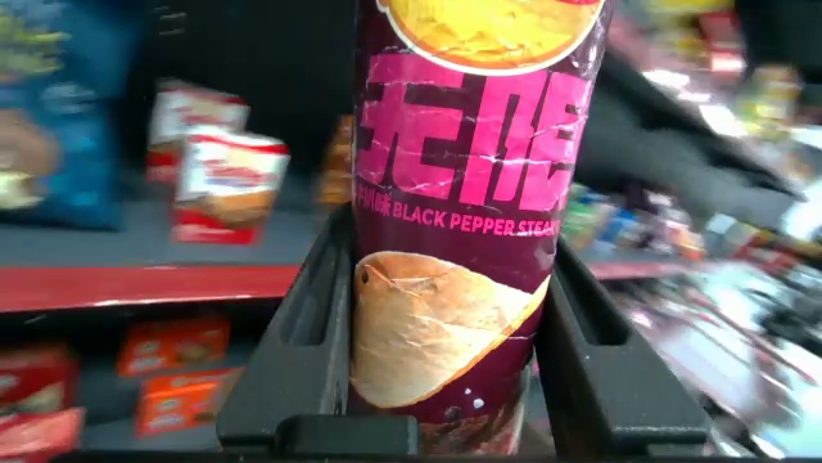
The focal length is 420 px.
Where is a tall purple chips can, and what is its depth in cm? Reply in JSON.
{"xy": [456, 193], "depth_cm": 7.9}
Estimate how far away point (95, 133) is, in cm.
42.4
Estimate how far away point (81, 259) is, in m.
0.41
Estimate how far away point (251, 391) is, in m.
0.07
